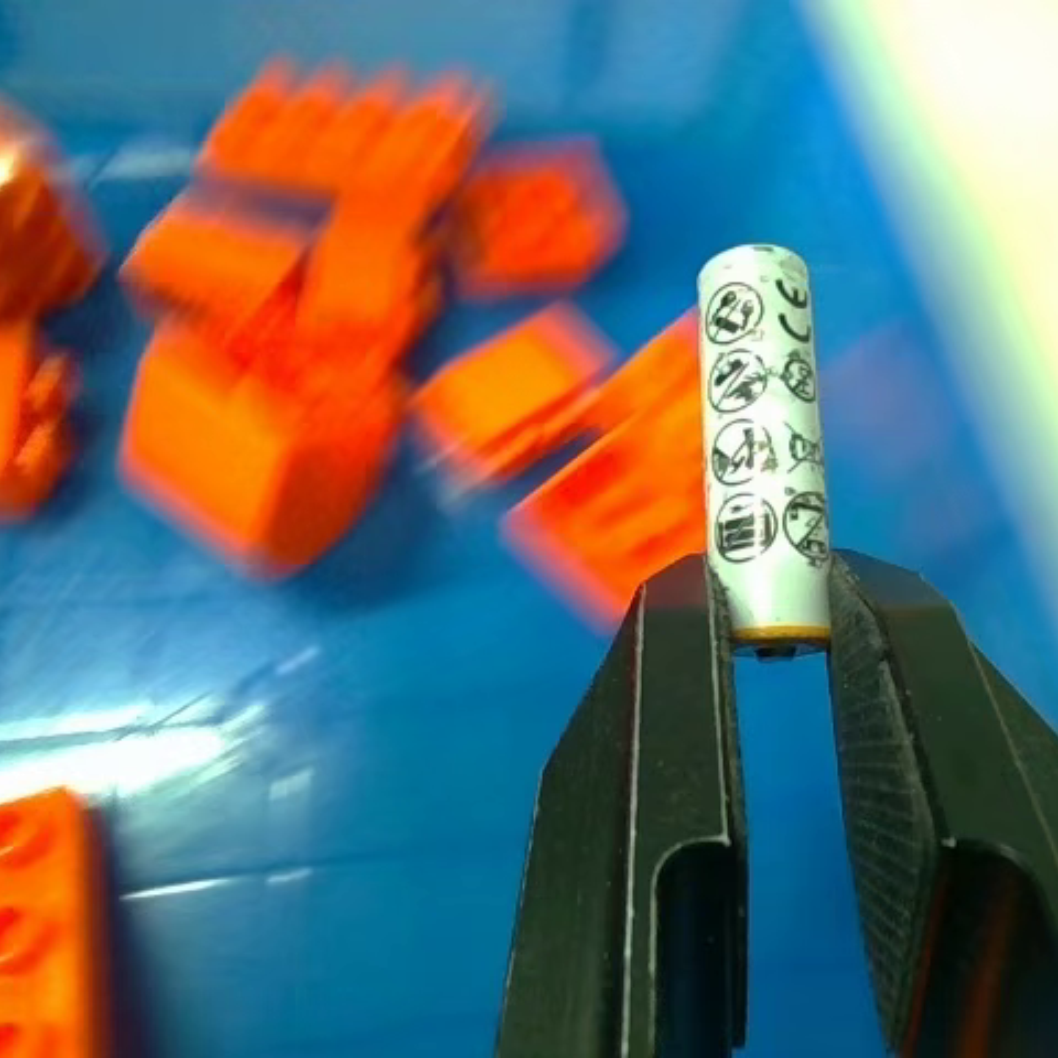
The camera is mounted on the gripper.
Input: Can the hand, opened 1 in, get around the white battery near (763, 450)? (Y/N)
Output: Y
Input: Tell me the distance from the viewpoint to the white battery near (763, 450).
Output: About 10.0 cm
